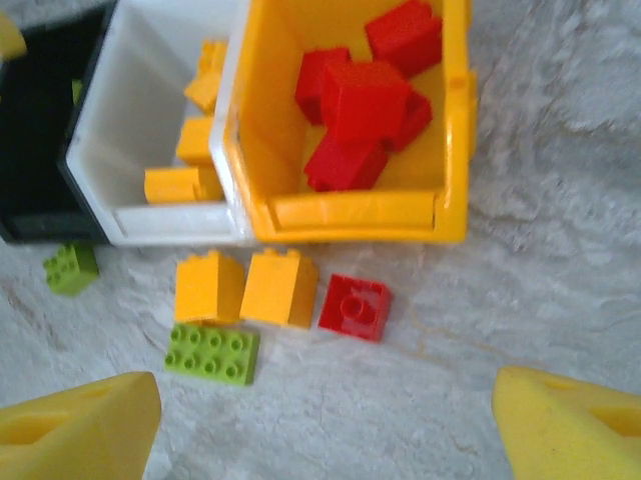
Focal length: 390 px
Q: Taking depth into account, what's the distance between the white bin near x=170, y=222 and the spot at x=121, y=148?
A: 7.3 centimeters
Q: The flat green lego near x=211, y=352 is further than the loose red lego near x=355, y=306 by how much?
A: 3.3 centimeters
Q: Out of the orange bin near x=356, y=215 and the white bin near x=170, y=222, which one is the farther away?
A: the white bin
Q: Can you tell if the small green brick near x=70, y=268 is more than 13 centimeters away from the camera?
A: yep
Q: In this picture, how far from the camera is the spot at x=121, y=148?
A: 27.8 centimeters
